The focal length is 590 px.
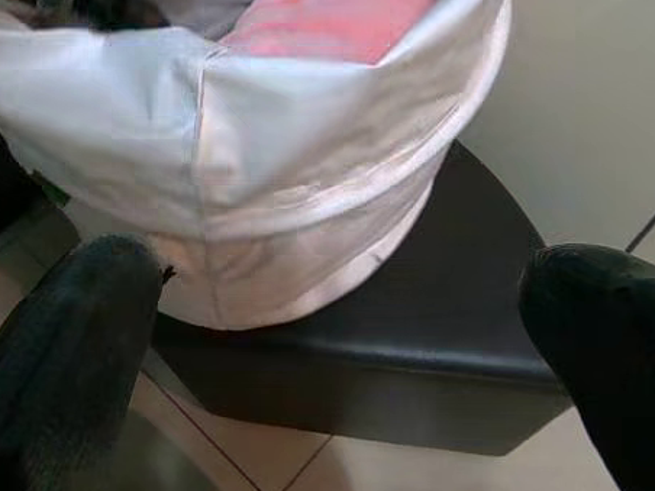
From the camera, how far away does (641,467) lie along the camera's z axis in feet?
0.257

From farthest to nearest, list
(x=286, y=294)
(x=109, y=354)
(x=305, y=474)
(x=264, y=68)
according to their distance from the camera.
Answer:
1. (x=305, y=474)
2. (x=286, y=294)
3. (x=264, y=68)
4. (x=109, y=354)

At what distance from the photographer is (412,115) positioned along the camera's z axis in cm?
30.3

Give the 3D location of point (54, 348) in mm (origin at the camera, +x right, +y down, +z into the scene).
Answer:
(-31, 12, 65)

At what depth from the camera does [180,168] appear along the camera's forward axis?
268 millimetres

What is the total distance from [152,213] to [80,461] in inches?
10.01

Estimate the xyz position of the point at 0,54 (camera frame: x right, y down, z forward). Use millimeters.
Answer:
(-157, -92, 270)

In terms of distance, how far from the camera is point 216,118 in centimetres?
25.4

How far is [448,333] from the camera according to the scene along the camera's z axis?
511 millimetres

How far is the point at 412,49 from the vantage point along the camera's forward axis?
247 millimetres

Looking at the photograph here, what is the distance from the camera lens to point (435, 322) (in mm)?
513

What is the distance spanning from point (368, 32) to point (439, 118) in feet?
0.388

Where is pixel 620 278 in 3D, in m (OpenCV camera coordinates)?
(0.038, 0.004, 0.079)

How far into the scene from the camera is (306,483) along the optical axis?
0.723m

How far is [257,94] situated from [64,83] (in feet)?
0.321

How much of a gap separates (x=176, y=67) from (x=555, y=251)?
0.669ft

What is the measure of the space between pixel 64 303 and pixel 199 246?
268 millimetres

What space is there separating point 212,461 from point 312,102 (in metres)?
0.607

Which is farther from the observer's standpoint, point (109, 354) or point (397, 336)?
point (397, 336)

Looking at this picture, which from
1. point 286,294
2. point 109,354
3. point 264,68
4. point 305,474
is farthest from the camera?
point 305,474

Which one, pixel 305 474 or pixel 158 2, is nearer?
pixel 158 2

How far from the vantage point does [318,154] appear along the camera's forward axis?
273 mm

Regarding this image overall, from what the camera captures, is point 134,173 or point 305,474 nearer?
point 134,173
